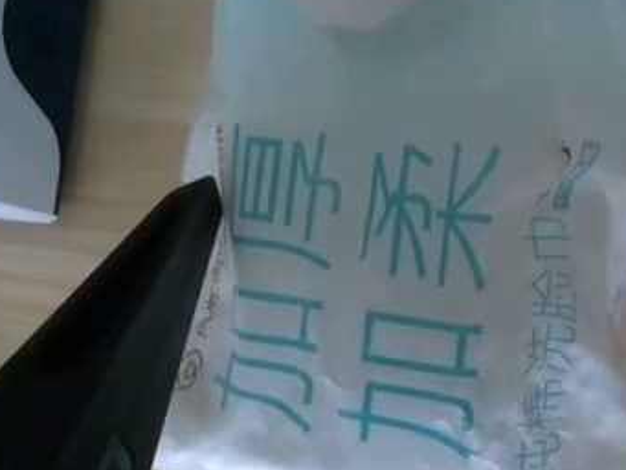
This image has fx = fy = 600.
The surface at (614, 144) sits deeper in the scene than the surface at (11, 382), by 2.3 centimetres.
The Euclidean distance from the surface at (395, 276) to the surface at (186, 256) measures 3.6 centimetres.
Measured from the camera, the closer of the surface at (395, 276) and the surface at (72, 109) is the surface at (395, 276).
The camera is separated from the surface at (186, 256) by 10.8 centimetres.
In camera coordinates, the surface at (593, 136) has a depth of 10.1 centimetres.
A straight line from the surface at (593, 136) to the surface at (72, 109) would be 16.5 centimetres long.
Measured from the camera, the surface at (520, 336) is 10.3 centimetres away.
